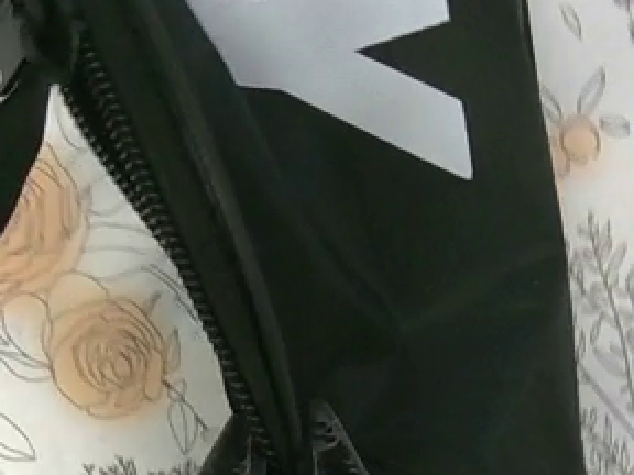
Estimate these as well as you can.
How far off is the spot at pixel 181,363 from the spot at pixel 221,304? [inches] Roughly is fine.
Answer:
3 in
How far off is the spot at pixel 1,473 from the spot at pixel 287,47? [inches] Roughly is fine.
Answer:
4 in
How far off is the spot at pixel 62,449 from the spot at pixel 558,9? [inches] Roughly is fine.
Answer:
6 in
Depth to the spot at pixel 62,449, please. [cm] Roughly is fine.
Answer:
19 cm
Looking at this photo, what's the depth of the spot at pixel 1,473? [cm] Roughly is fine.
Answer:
19 cm
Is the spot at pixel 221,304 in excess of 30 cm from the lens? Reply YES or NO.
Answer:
NO
